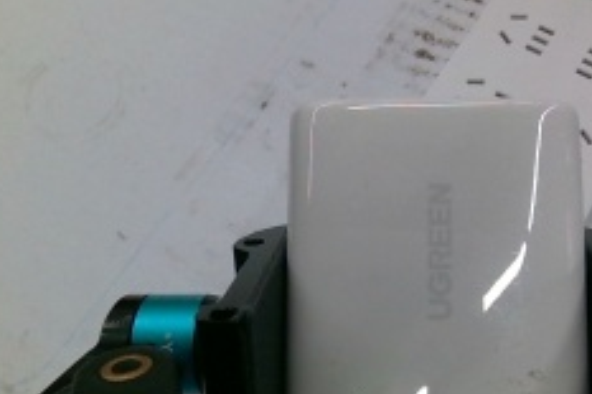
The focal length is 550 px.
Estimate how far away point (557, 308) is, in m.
0.075
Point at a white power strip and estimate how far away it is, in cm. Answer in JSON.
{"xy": [585, 19], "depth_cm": 25.6}
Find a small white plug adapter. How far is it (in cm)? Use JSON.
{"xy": [435, 217], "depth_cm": 7.6}
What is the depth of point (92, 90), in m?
0.288
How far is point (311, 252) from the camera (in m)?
0.077
